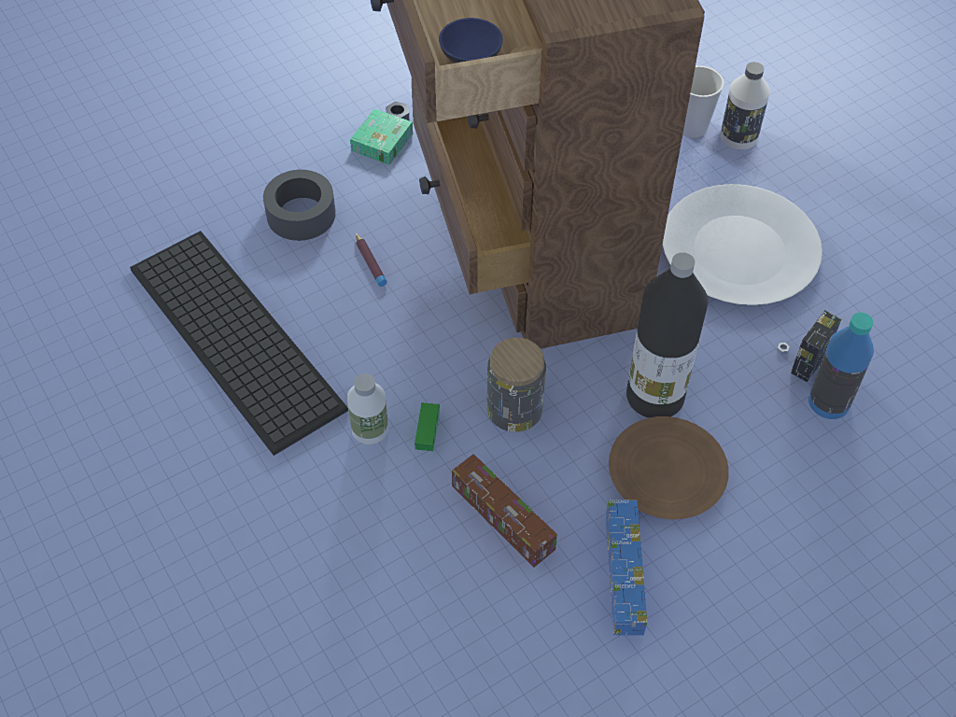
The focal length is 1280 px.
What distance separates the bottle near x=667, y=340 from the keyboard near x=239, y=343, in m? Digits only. 0.66
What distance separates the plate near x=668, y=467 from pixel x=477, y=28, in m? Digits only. 0.67
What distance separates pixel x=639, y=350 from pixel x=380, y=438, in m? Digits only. 0.40
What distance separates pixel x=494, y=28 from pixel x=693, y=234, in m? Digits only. 0.62
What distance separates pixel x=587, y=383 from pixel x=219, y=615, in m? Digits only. 0.64
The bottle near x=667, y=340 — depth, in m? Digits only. 1.74
